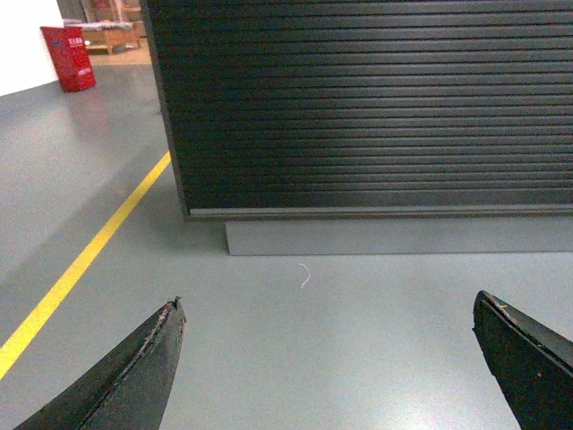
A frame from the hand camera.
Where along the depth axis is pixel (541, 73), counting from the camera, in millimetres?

about 751 millimetres

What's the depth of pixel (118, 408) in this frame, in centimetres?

about 7.1 centimetres

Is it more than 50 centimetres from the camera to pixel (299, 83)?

yes

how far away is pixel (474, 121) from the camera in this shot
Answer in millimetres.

about 805 millimetres

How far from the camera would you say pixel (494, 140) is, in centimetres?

about 82.5 centimetres

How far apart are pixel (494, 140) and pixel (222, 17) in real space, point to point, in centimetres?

about 65.2 centimetres

